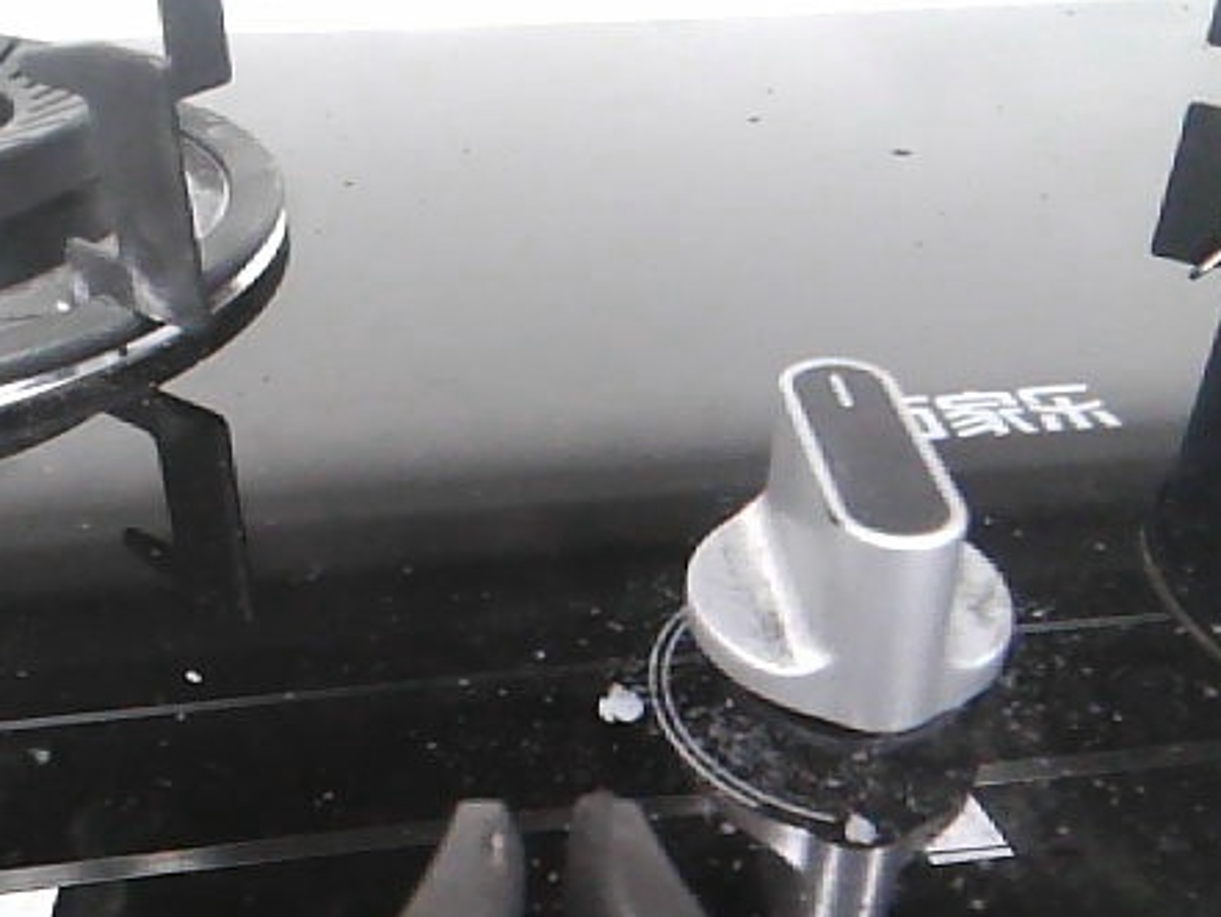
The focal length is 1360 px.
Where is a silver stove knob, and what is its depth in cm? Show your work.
Position in the image: (843, 597)
Opposite edges: (798, 711), (930, 443)
Span in pixels = √((930 − 798)² + (711 − 443)²) = 299 px
Real span ≈ 3.7 cm
Distance from the camera = focal length × real span / span in pixels = 1360 × 3.7 / 299 = 16.8 cm
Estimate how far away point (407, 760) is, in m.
0.187
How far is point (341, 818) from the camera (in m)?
0.179
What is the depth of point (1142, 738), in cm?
19.2
